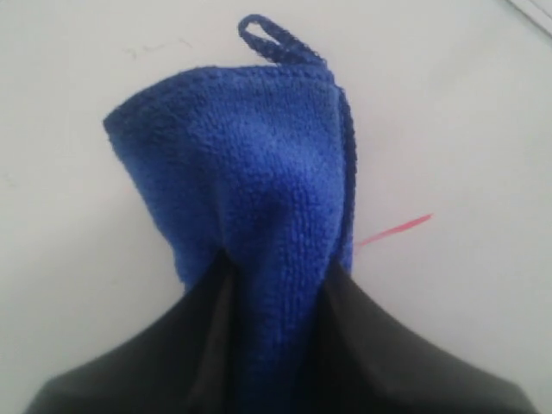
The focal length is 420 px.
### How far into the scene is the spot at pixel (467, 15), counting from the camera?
16.1 cm

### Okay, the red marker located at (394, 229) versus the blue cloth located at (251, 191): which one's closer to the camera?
the blue cloth

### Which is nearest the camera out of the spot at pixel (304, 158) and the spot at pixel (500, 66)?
the spot at pixel (304, 158)

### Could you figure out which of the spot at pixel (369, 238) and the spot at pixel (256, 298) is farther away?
the spot at pixel (369, 238)

